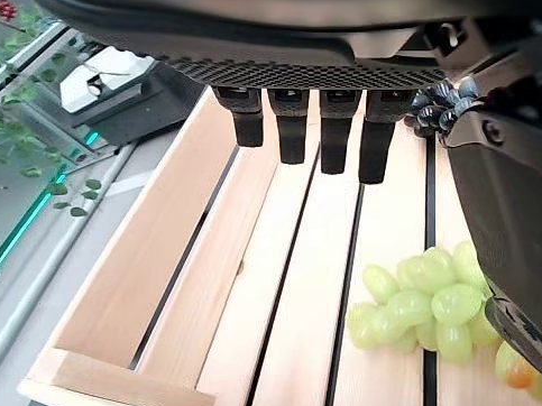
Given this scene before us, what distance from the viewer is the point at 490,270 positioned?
0.272ft

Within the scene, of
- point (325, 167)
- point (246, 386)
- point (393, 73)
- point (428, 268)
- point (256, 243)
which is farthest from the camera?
point (256, 243)

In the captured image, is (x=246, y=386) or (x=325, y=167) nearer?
(x=325, y=167)

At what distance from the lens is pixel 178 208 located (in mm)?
338

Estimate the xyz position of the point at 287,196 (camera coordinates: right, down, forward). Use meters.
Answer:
(0.019, -0.008, 0.381)

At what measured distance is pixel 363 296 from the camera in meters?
0.26

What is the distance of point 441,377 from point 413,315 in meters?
0.04

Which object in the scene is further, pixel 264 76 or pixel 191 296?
pixel 191 296

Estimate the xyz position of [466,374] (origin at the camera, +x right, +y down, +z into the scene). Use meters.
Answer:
(0.115, 0.101, 0.194)

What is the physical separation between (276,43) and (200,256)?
29.9 cm

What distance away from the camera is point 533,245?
0.07 m

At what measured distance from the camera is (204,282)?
1.109ft

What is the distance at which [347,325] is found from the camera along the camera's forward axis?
0.771 feet

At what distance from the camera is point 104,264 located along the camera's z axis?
0.28 metres

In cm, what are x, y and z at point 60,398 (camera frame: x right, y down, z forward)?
(-11.7, 10.9, 20.8)

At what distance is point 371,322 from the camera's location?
215 millimetres

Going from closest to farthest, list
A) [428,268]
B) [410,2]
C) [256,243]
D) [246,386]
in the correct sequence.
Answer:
[410,2] < [428,268] < [246,386] < [256,243]

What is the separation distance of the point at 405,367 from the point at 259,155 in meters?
0.28

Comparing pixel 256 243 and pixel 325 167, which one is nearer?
pixel 325 167

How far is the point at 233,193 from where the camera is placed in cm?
38.0

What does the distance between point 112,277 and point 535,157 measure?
11.57 inches

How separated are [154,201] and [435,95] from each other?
10.36 inches

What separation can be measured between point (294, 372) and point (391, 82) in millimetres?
240
